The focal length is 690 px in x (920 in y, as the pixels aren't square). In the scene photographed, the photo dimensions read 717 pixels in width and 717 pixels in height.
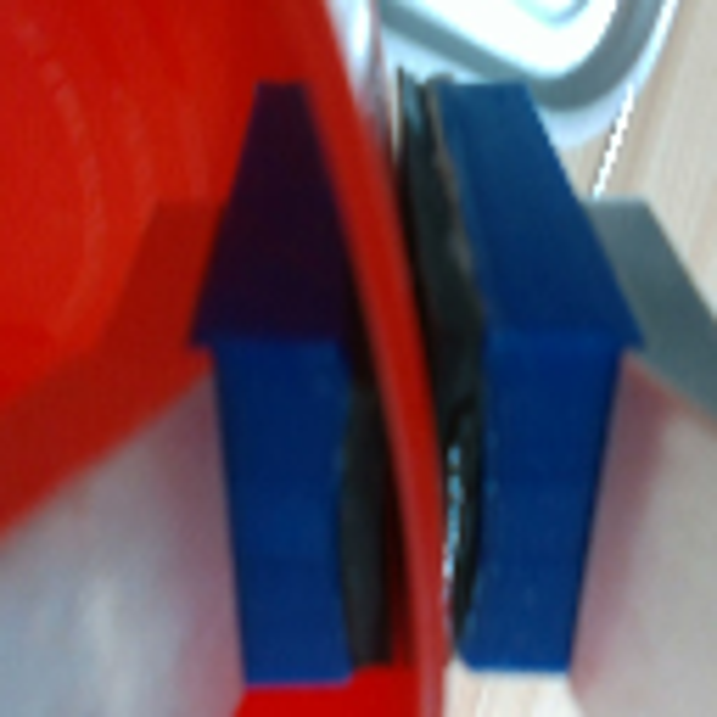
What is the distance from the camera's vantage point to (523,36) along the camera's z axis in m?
0.290

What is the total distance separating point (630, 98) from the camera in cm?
30.4

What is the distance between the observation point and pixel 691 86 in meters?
0.306

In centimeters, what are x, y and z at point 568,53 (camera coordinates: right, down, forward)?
(8.8, -9.6, 29.4)

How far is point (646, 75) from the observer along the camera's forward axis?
0.301m

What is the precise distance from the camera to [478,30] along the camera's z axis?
287 millimetres

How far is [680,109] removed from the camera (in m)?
0.309

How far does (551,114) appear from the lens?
0.299 m

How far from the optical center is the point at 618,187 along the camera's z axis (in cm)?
31.8

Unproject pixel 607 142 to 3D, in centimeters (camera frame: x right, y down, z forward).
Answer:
(11.0, -7.1, 31.0)

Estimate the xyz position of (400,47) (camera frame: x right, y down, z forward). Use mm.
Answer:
(17, -95, 286)

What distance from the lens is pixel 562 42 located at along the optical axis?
292 millimetres
